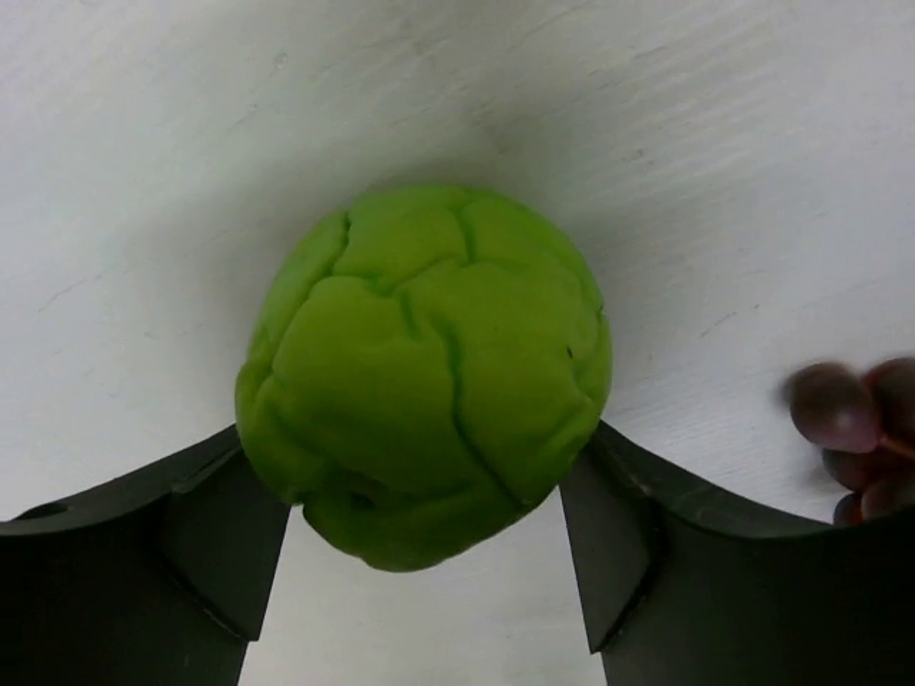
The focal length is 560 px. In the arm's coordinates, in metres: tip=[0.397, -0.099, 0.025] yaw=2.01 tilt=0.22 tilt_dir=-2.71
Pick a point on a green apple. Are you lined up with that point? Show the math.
Green apple: pixel (426, 372)
Where the gripper would land: (427, 385)
Gap right in the image ≈ 0.003 m
Gap up in the image ≈ 0.051 m
Image right, in the arm's axes = (cos(yaw), sin(yaw)) = (cos(2.01), sin(2.01)) = (-0.425, 0.905)
Image up, in the arm's axes = (-sin(yaw), cos(yaw)) = (-0.905, -0.425)
Move = gap right * image right + gap up * image up = 0.003 * (-0.425, 0.905) + 0.051 * (-0.905, -0.425) = (-0.047, -0.019) m
Target = tip + move = (0.397, -0.099) + (-0.047, -0.019) = (0.350, -0.118) m
Length of the move = sqrt((-0.047)^2 + (-0.019)^2) = 0.051 m
Lined up (within 0.02 m)? 0.051 >= 0.02, so no
